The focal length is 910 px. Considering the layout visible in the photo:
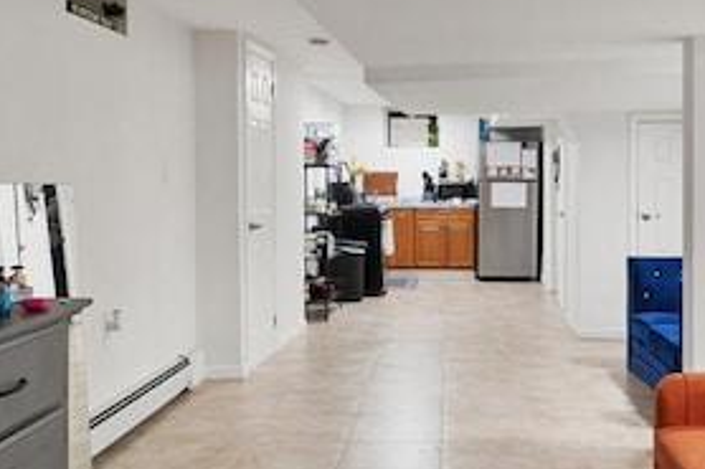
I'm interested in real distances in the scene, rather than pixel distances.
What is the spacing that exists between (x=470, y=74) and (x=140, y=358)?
252cm

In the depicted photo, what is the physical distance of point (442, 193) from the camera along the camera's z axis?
1391 centimetres

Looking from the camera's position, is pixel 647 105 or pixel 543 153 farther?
pixel 543 153

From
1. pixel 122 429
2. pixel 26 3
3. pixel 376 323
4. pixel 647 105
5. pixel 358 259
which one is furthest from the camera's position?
pixel 358 259

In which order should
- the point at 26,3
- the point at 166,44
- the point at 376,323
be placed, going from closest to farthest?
the point at 26,3 → the point at 166,44 → the point at 376,323

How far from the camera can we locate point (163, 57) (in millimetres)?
5728

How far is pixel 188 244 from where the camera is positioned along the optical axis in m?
6.21

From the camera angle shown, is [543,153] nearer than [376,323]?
No

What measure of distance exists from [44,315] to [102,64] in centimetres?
235

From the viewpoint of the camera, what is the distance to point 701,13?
11.8ft

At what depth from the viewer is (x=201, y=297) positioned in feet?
20.9

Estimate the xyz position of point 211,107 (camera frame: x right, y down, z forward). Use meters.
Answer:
(-0.91, -0.84, 6.28)

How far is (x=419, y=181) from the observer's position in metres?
14.4

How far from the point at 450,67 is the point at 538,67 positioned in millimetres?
563

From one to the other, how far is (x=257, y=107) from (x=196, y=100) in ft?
1.96

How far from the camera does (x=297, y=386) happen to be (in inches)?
238

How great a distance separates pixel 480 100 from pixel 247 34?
179 cm

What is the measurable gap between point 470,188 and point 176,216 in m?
8.48

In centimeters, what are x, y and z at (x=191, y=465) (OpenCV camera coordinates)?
(-74, 109, 441)

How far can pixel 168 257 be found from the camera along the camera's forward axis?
19.1 feet

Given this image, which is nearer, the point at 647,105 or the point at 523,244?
the point at 647,105

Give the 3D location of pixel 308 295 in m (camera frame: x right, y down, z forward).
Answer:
(-0.45, 0.66, 9.94)

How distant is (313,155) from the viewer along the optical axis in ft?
33.1
